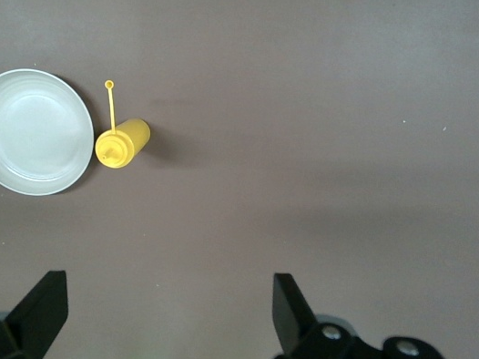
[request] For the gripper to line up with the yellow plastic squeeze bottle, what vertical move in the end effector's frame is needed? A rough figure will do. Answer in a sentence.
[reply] In the tool frame, the up-or-down offset from the tool line to the yellow plastic squeeze bottle is 4 centimeters up.
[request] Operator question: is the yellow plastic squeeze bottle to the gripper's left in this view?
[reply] Yes
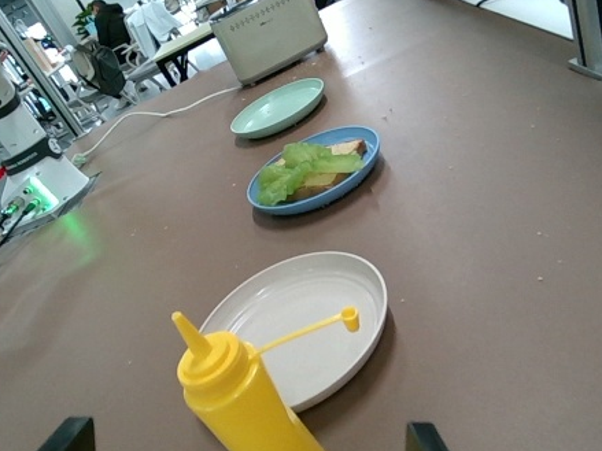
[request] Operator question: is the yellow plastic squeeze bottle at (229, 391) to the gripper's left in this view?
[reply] Yes
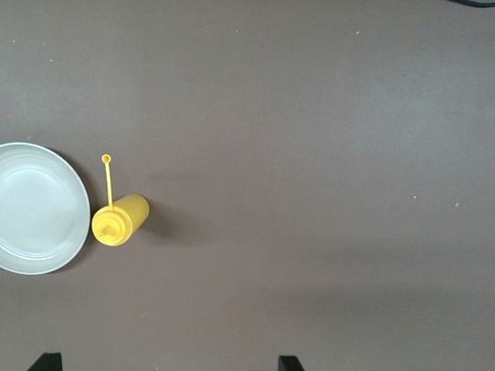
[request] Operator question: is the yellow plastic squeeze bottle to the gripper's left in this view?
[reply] Yes
